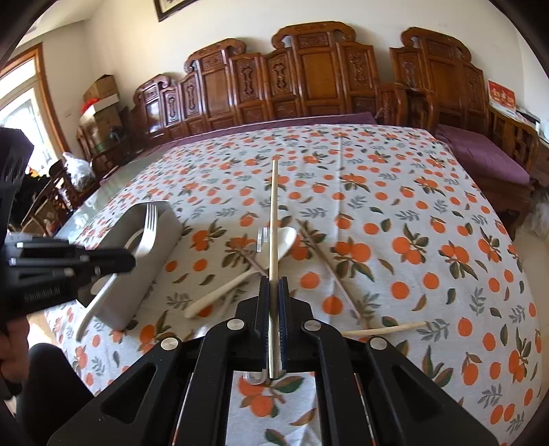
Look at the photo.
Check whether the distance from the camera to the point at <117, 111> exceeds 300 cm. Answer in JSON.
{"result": false}
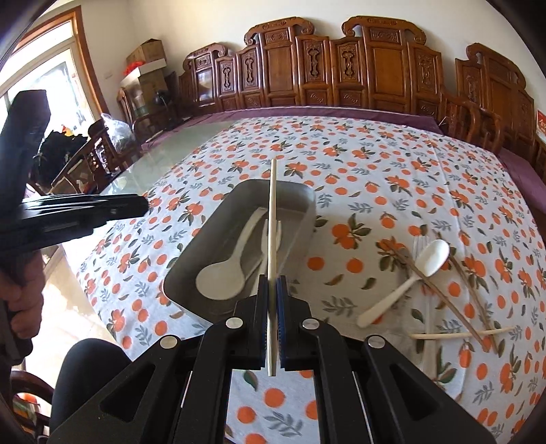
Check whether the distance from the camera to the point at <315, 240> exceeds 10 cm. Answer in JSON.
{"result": true}
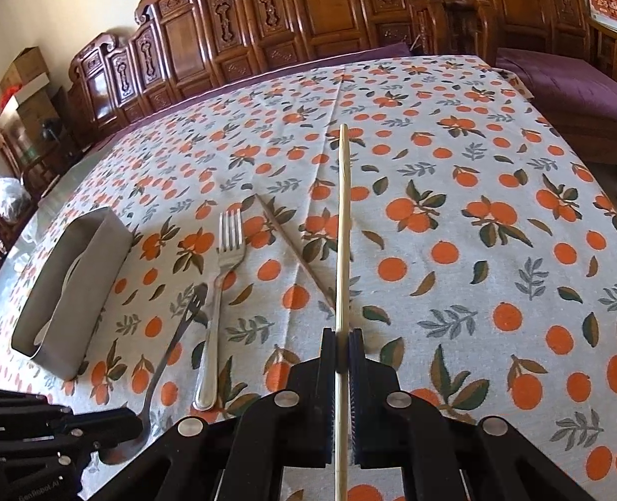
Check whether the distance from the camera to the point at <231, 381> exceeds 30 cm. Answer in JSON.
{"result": false}
